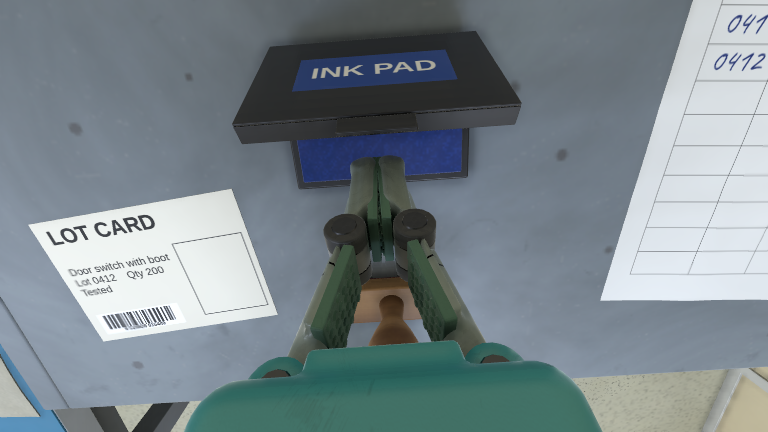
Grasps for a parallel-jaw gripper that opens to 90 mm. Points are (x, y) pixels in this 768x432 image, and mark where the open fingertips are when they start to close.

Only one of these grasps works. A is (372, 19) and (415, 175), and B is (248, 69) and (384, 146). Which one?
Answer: A

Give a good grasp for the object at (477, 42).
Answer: [[353, 30], [373, 163]]

